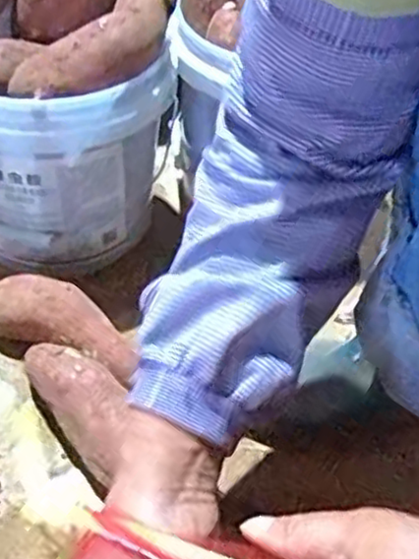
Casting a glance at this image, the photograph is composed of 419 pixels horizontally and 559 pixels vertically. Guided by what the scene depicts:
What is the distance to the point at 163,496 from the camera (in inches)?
12.78

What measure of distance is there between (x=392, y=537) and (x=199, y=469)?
112 mm

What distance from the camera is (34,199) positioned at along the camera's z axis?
581mm

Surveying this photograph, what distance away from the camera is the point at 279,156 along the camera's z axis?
34.6cm

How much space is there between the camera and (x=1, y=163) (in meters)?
0.560

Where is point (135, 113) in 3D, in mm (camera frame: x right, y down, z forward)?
(-59, -129, 562)

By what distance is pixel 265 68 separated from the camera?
0.338 metres

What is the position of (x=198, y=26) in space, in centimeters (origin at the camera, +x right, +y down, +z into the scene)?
(-1.0, -21.9, 62.8)

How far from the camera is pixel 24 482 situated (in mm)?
507

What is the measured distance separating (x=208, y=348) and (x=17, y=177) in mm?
302

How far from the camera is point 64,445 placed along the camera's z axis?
0.530 metres

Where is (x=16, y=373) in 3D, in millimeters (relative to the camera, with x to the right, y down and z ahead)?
(-161, 79, 581)

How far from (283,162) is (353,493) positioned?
0.320m

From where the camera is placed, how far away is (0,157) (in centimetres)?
55.5

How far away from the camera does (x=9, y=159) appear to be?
55.4cm

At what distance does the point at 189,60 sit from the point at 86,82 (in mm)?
130
